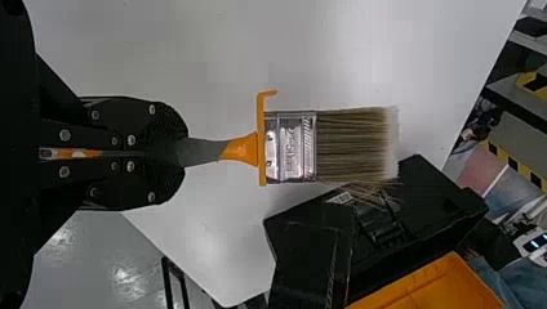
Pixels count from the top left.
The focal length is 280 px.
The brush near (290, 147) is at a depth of 0.19 meters.
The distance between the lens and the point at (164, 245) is 0.43 meters.
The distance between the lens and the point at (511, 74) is 1.88 meters.
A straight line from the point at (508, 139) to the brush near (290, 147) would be 2.73 meters long.
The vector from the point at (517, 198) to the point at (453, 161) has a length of 2.92 meters.
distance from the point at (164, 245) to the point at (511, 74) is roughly 2.40 meters
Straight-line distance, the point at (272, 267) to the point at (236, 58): 0.52 meters.
